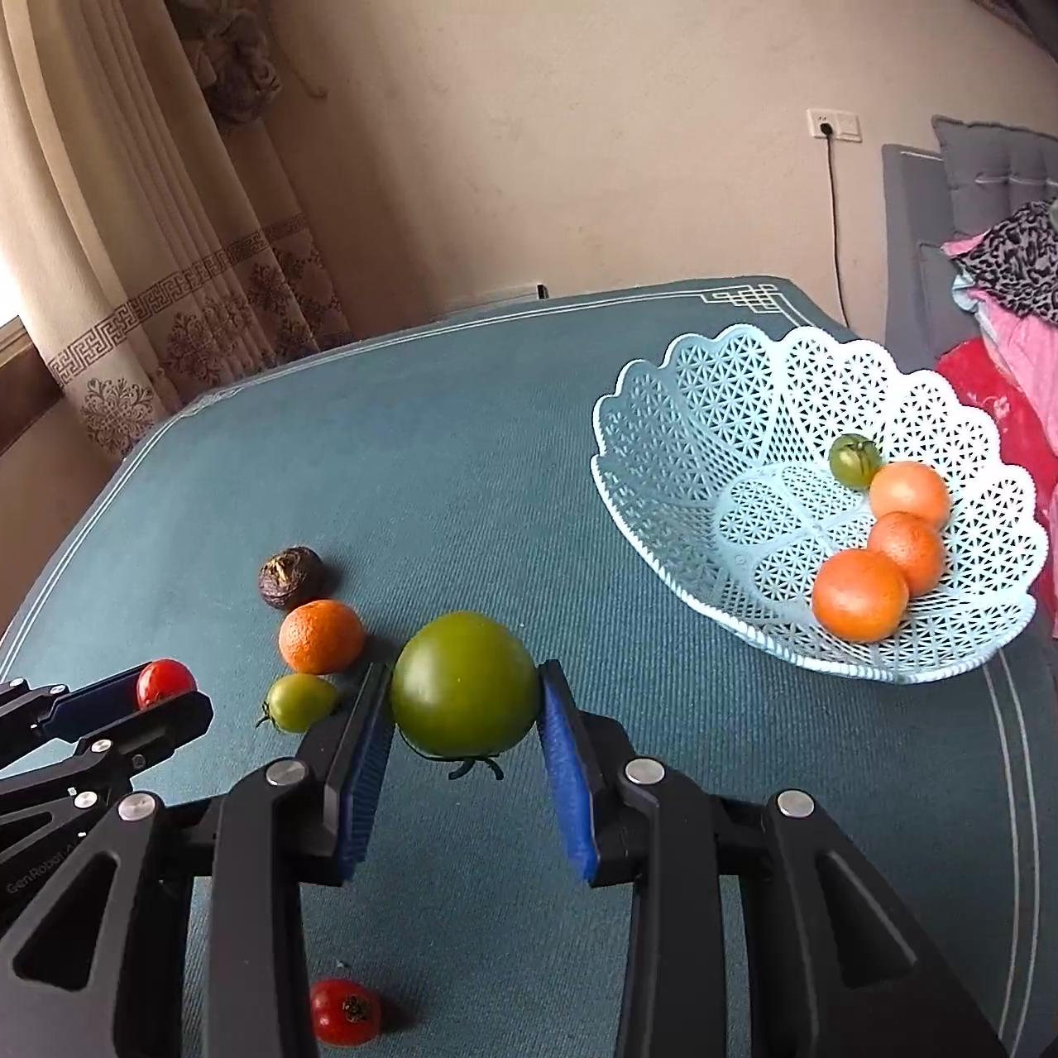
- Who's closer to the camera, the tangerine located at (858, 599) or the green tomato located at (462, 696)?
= green tomato
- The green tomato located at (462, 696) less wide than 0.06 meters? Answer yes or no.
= Yes.
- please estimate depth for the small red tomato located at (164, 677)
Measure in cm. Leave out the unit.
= 15.9
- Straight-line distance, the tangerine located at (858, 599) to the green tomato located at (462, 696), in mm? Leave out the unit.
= 148
